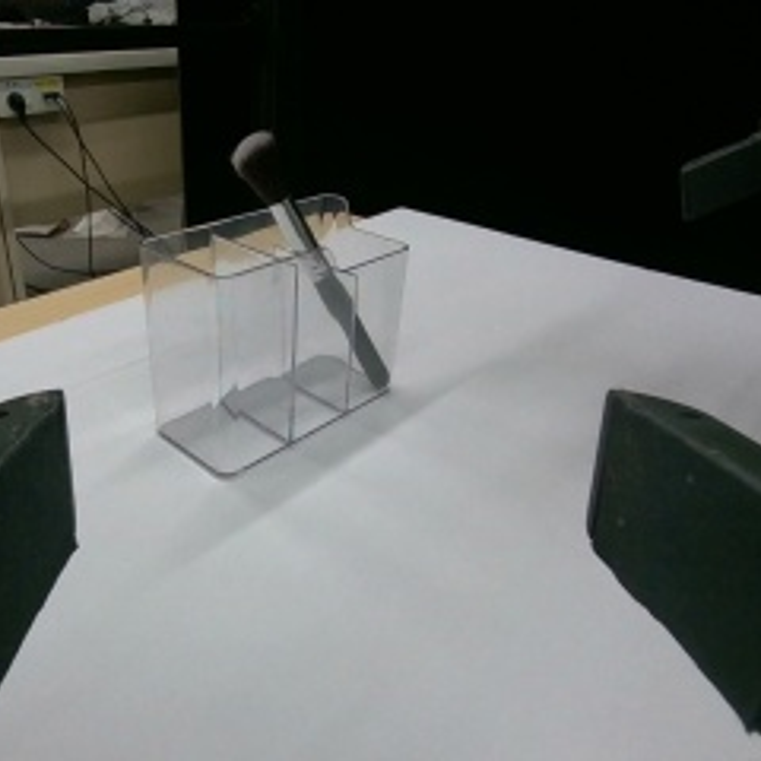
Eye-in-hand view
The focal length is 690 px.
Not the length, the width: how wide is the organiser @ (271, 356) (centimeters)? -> Approx. 13.2 centimeters.
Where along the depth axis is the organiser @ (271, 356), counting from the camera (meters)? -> Approx. 0.309 meters.
